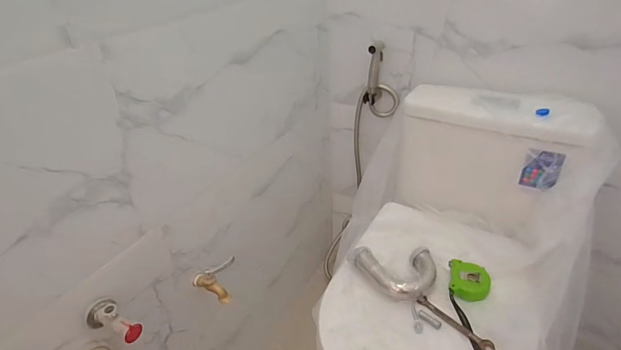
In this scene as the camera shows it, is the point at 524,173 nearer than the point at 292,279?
Yes

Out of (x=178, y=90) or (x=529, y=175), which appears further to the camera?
(x=529, y=175)

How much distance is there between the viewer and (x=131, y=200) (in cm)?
57.9

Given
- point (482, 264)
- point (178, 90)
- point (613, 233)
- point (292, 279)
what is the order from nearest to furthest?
point (178, 90)
point (482, 264)
point (613, 233)
point (292, 279)

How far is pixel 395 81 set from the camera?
921 mm

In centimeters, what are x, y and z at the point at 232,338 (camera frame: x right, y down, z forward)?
(-18.5, 38.9, 90.6)

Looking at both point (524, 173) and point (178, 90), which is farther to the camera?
point (524, 173)

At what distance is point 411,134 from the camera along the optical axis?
0.805m

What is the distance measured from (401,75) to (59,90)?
0.703 metres

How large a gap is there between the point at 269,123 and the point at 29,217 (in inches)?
18.68

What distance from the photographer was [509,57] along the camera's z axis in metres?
0.781

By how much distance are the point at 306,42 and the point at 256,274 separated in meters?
0.560

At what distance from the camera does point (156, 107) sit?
580 mm

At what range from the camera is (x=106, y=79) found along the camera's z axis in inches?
19.90

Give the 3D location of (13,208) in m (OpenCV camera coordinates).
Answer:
(-0.350, 0.039, 0.449)

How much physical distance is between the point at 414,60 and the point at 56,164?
2.413 ft

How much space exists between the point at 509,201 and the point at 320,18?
0.581 m

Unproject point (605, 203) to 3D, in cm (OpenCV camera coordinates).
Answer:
(63.1, 6.1, 81.3)

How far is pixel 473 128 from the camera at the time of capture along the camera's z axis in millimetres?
734

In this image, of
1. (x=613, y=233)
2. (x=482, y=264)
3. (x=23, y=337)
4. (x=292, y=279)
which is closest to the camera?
(x=23, y=337)

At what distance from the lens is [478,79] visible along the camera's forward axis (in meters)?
0.822

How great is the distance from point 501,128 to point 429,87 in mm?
177

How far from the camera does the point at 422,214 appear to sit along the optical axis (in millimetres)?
801
